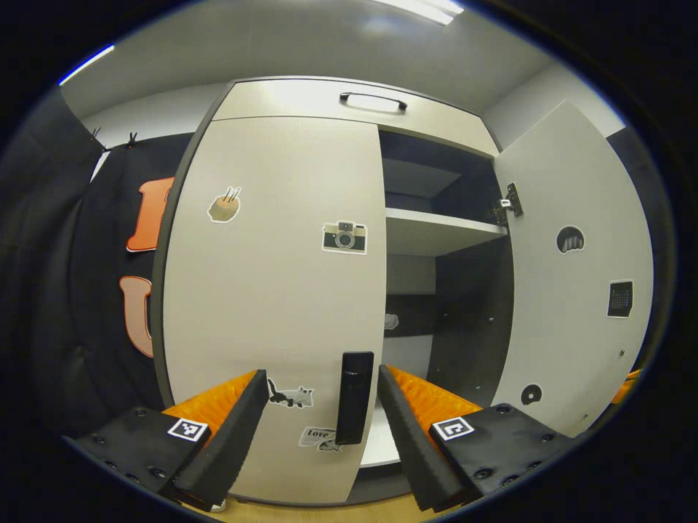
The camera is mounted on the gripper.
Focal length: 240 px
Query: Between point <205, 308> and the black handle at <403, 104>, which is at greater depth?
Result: black handle at <403, 104>
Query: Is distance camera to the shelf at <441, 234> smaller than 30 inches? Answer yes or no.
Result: Yes.
